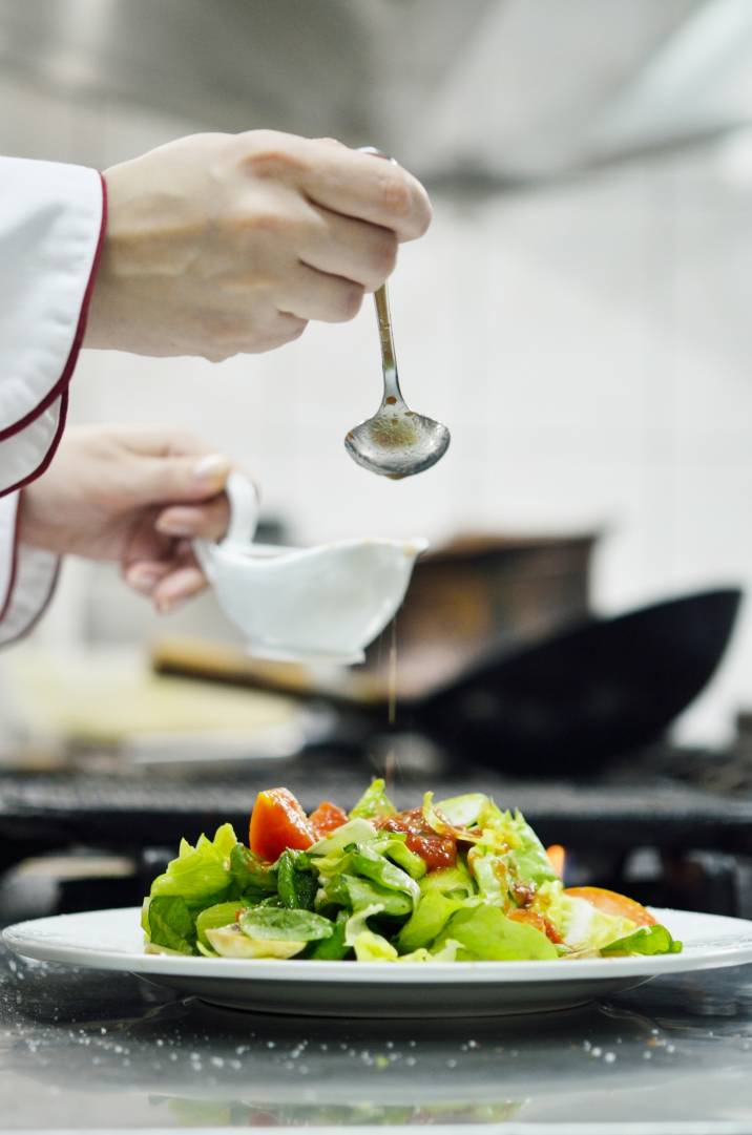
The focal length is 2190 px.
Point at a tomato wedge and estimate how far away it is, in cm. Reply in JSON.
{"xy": [612, 904], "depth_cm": 78.6}
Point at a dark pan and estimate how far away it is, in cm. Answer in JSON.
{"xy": [585, 688], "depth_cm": 136.1}
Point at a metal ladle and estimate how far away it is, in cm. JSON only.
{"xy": [394, 419], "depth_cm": 88.1}
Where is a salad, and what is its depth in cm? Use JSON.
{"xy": [388, 888], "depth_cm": 73.0}
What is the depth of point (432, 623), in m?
1.706
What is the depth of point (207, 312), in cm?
80.5
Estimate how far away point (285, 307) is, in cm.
80.3
